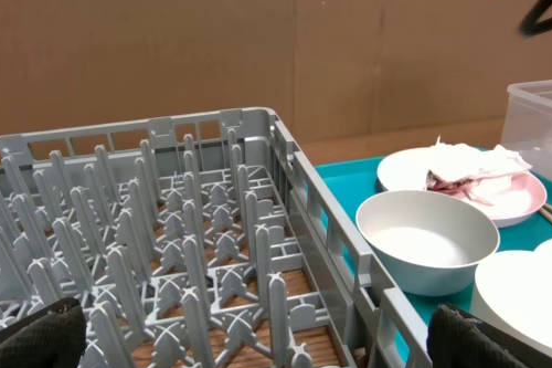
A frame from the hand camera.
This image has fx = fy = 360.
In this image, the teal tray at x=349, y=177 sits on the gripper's right.
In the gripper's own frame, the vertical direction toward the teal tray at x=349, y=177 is down.
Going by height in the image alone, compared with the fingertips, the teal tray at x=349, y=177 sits higher.
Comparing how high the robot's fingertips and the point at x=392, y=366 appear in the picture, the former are higher.
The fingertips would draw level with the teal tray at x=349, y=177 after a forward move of 395 mm.
